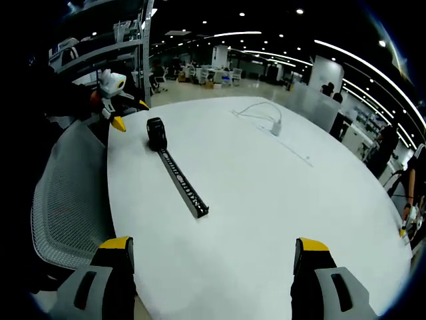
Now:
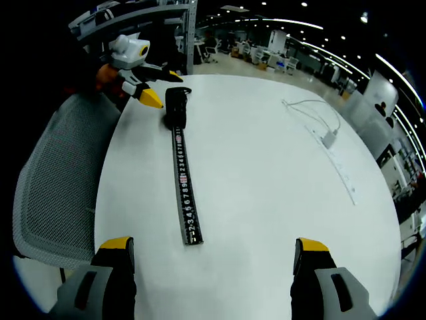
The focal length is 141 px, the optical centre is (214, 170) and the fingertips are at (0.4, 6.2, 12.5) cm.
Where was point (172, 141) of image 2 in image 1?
[160, 159]
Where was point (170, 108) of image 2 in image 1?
[152, 135]
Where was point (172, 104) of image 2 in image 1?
[154, 132]
